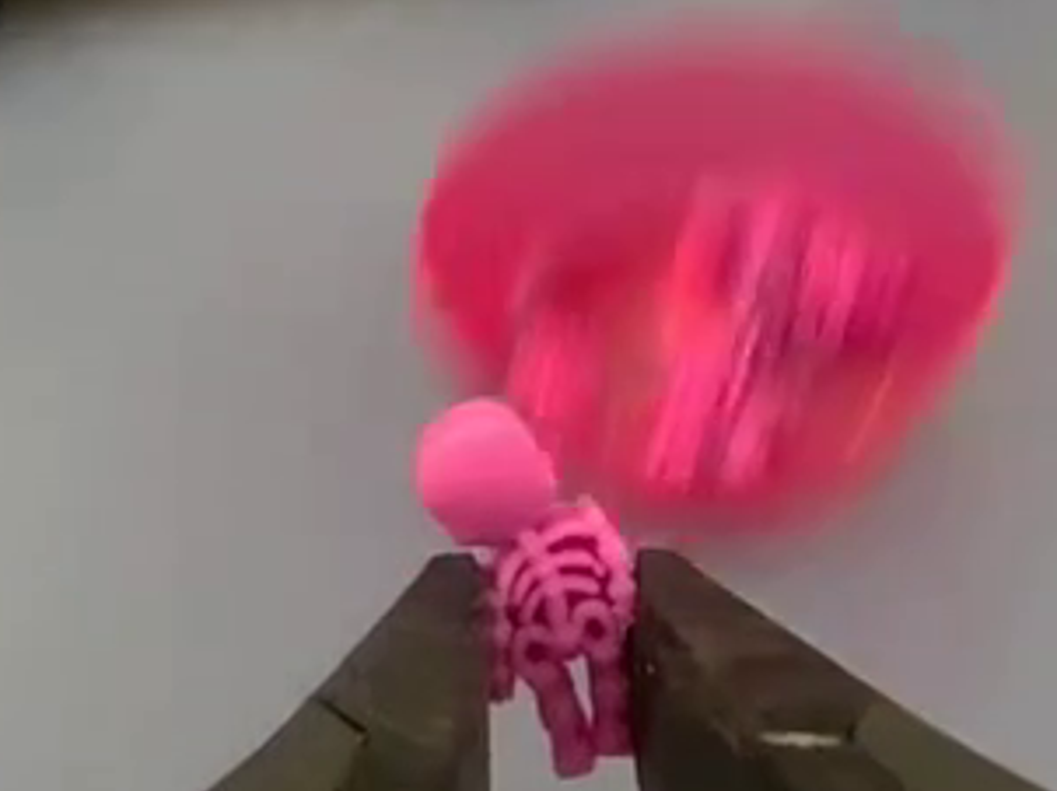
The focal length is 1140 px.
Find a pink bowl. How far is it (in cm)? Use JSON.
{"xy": [680, 110], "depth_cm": 27.8}
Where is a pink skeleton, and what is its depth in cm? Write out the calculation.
Pixel: (547, 544)
Endpoints: (481, 401), (607, 754)
Size in the image = √((607 - 481)² + (754 - 401)²) = 375 px
Actual size ≈ 3.5 cm
Distance = focal length · actual size / size in the image = 1140 · 3.5 / 375 = 10.6 cm
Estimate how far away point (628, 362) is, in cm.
26.4
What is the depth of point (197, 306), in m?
0.31
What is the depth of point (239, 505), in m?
0.27
